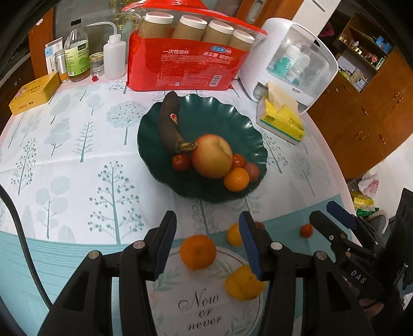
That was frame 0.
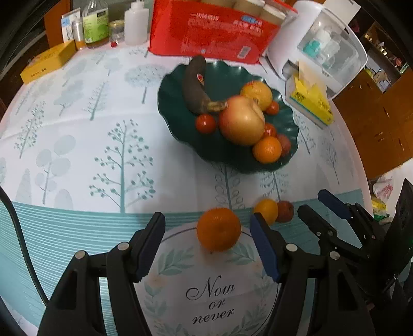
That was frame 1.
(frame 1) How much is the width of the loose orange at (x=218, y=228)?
about 0.045 meters
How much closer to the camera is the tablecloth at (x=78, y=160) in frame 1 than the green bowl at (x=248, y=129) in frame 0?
0.169 meters
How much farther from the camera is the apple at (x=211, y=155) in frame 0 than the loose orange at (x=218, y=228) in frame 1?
0.068 meters
